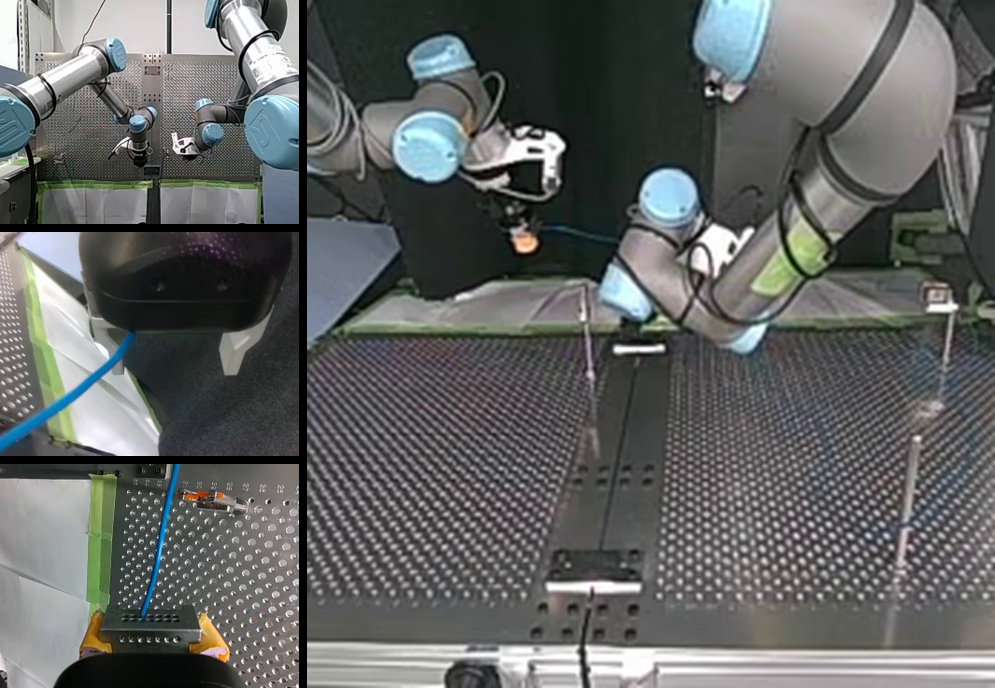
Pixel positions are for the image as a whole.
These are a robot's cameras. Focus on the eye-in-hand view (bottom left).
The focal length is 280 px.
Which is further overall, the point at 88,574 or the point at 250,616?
the point at 88,574

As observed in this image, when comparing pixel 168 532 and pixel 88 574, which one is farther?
pixel 88 574

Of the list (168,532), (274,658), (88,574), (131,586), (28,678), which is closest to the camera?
(274,658)

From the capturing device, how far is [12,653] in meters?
0.69

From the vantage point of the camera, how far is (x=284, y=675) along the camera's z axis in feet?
1.20

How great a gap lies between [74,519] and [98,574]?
0.351ft

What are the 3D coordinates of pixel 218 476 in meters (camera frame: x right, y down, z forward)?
(0.088, -0.128, 0.369)

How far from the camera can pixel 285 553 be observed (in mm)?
345

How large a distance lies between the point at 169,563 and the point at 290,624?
0.18 metres

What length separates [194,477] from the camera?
1.258ft

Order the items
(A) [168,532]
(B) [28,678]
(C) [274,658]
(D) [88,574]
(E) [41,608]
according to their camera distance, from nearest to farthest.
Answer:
1. (C) [274,658]
2. (A) [168,532]
3. (D) [88,574]
4. (E) [41,608]
5. (B) [28,678]

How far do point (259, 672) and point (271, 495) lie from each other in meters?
0.23

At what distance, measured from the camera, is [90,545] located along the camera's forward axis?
0.49 m

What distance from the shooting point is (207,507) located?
263mm

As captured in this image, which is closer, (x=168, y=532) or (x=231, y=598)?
(x=231, y=598)

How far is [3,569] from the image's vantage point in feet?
2.01

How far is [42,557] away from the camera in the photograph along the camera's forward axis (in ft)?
1.83

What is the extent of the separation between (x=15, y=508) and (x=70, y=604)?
0.23 m

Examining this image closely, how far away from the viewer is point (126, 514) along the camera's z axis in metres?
0.44

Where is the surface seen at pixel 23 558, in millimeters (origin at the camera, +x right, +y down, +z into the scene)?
(-263, -36, 589)

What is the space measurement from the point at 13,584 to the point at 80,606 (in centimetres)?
19.4

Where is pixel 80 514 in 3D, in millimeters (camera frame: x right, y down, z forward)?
(-119, -106, 488)

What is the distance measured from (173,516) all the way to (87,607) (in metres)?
0.23
